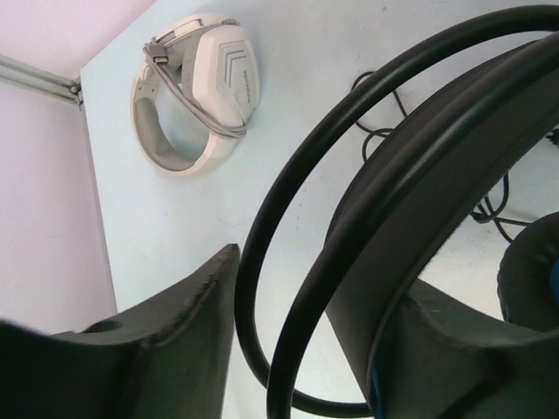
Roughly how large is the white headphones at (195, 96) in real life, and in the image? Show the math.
Real size ≈ 18.2 cm
Edges: (195, 14), (195, 172)
Size in the image = 172 - 14 = 158 px
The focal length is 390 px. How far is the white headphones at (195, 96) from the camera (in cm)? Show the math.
Depth = focal length × real size / size in the image = 390 × 18.2 / 158 = 44.9 cm
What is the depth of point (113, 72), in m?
0.653
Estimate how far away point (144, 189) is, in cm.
58.6
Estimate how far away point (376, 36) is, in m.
0.423
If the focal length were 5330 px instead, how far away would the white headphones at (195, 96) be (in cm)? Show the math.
Depth = focal length × real size / size in the image = 5330 × 18.2 / 158 = 614.0 cm
